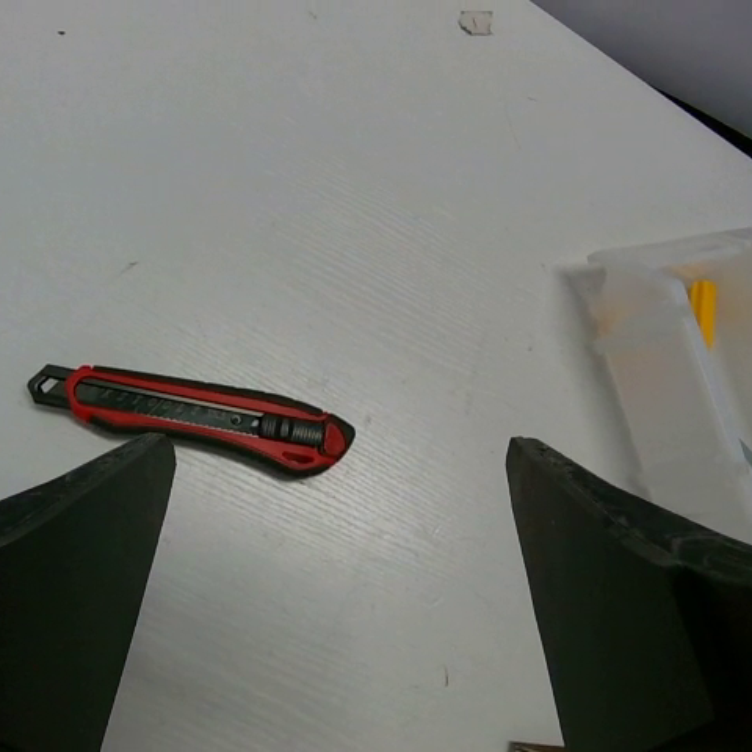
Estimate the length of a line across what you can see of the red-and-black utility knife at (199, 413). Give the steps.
Actual size: about 15.7 cm
Endpoints: (37, 374), (347, 450)
Size in the image = sqrt((347 - 37)^2 + (450 - 374)^2) = 319 px
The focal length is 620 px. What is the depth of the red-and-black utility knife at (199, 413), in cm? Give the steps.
Distance from the camera = focal length * actual size / size in the image = 620 * 15.7 / 319 = 30.5 cm
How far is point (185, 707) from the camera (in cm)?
29.0
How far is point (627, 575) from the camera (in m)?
0.082
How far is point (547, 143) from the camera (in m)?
0.438
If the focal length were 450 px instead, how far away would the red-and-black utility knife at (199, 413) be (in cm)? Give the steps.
Distance from the camera = focal length * actual size / size in the image = 450 * 15.7 / 319 = 22.1 cm
